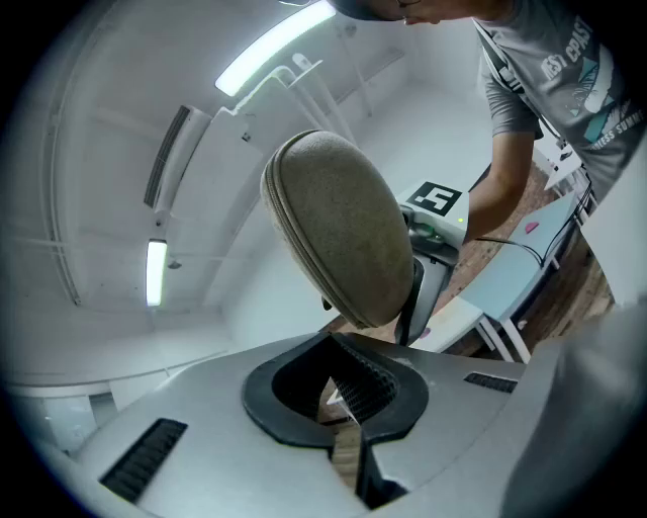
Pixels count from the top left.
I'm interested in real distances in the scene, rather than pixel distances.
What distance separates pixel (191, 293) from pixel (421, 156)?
4.17 m

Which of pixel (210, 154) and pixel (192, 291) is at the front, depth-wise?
Pixel (210, 154)

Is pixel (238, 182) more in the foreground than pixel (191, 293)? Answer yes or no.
Yes

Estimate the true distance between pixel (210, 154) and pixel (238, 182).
0.37 m

